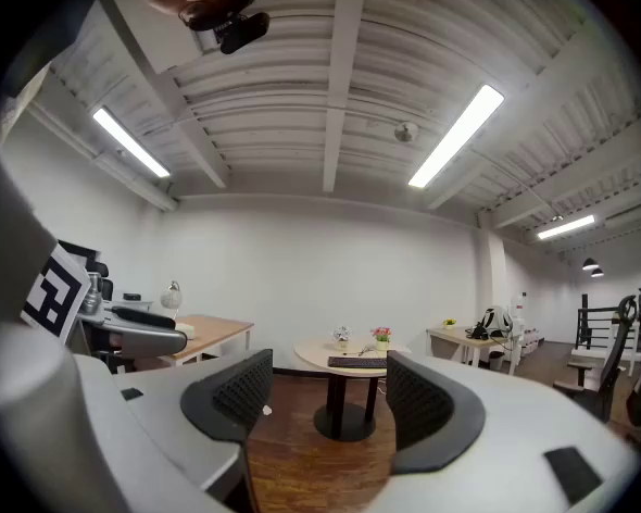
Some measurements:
dist the point at x=301, y=316 to the point at x=351, y=277 in feet? 2.9 feet
Distance of the point at x=301, y=316 from the lens in feet? 7.0 feet
which is deeper the point at x=191, y=279 or the point at x=364, y=396 The point at x=191, y=279
How far from the point at x=337, y=171 is the point at x=191, y=279 in feet? 9.2 feet
From where this photo was taken, how far away is the point at x=362, y=212 in feet? 8.1 feet
Along the viewing direction, how far away is the point at x=351, y=277 in feet? 7.4 feet
